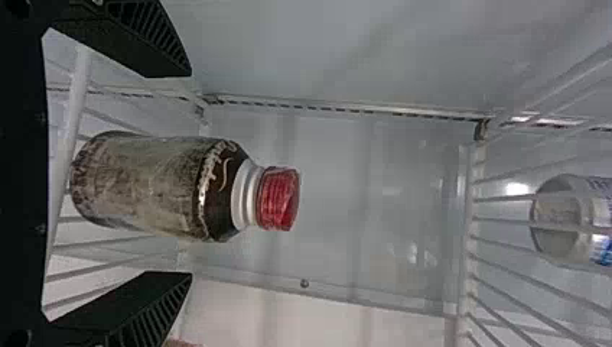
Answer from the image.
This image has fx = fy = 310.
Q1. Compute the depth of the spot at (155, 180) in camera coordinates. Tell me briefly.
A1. I'd say 17.0 centimeters.

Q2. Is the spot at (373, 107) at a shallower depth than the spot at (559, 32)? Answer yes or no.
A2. no

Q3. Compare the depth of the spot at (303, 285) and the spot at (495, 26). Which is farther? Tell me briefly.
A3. The spot at (303, 285) sits farther back.

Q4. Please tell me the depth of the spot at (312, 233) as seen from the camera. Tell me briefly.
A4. Maybe 33.5 centimeters.

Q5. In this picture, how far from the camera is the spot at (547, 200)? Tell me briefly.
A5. About 18.0 centimeters from the camera.

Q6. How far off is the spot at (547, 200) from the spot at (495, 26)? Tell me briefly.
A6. 10.3 centimeters or so.

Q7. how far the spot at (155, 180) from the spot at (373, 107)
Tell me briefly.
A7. I'd say 20.5 centimeters.

